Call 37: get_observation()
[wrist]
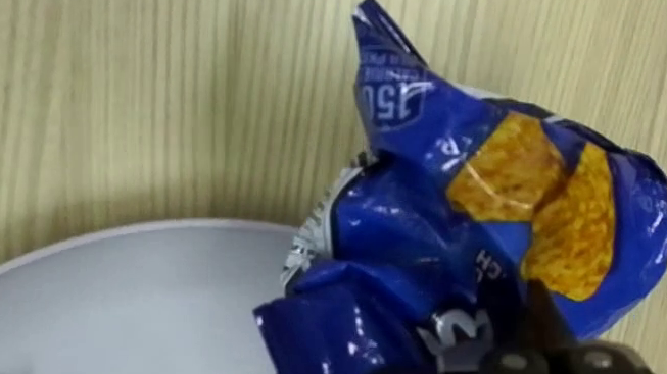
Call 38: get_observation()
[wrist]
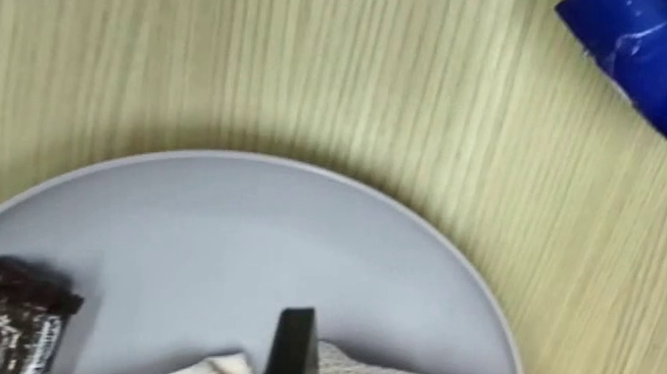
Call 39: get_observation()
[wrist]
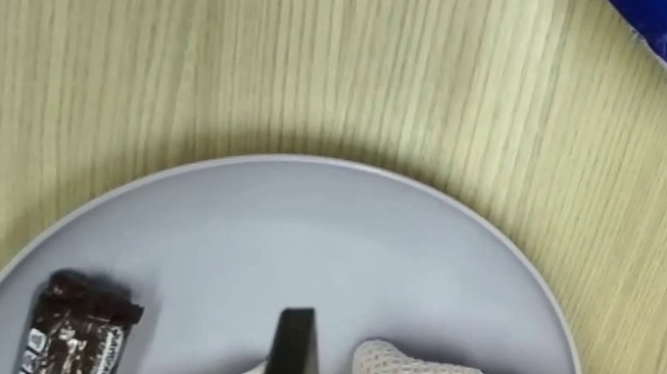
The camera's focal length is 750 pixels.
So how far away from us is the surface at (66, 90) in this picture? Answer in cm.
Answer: approximately 26.9 cm
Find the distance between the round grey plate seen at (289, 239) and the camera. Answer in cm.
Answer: approximately 29.0 cm
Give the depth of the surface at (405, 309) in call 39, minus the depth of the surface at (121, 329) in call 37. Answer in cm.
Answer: 5.1 cm
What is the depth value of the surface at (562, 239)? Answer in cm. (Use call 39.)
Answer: approximately 30.6 cm
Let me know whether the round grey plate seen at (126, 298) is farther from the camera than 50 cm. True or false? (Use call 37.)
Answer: false
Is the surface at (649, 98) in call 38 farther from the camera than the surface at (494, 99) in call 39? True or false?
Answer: false
